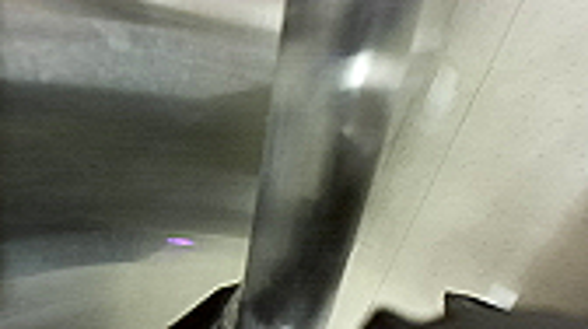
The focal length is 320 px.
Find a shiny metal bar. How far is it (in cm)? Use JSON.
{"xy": [344, 36], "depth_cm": 8.4}
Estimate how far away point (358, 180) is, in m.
0.099
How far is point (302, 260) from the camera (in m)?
0.104
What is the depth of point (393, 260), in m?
0.890
